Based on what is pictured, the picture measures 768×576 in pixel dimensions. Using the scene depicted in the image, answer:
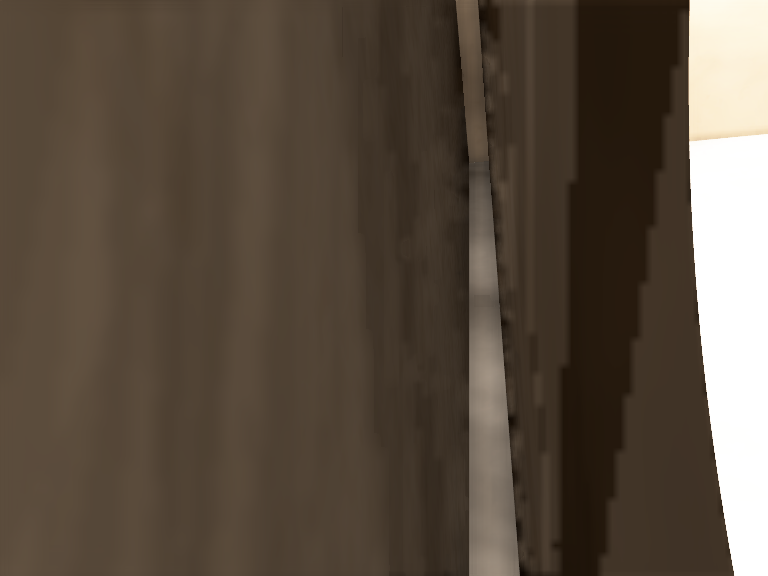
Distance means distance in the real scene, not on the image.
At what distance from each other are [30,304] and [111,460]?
1.44 inches

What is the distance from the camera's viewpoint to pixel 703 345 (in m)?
1.560

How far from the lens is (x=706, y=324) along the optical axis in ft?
5.344

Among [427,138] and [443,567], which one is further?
[427,138]

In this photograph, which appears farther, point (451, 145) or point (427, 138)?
point (451, 145)

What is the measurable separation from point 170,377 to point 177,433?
0.043ft

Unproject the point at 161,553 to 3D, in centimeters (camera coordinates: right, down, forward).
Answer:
(-4.8, 5.7, 14.9)

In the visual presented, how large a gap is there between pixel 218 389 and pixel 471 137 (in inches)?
106.94

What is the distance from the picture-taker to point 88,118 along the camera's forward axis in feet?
0.435

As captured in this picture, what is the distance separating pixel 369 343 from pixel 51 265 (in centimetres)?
29.0

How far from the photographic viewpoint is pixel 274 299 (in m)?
0.236

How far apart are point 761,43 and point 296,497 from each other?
2834mm

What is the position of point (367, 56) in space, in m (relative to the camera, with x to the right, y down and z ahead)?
(-0.011, -0.156, 0.466)

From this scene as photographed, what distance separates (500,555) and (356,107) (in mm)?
936

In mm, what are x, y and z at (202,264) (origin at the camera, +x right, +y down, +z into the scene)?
(-47, -6, 180)

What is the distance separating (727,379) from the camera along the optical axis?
4.748ft

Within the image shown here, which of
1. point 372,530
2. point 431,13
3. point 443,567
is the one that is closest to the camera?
point 372,530

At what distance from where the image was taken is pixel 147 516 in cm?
14.4

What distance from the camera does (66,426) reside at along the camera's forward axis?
0.392 feet

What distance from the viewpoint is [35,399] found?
11.2 cm

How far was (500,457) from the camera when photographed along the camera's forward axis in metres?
1.339

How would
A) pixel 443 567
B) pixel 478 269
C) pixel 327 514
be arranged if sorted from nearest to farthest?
1. pixel 327 514
2. pixel 443 567
3. pixel 478 269

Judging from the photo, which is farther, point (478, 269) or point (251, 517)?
point (478, 269)
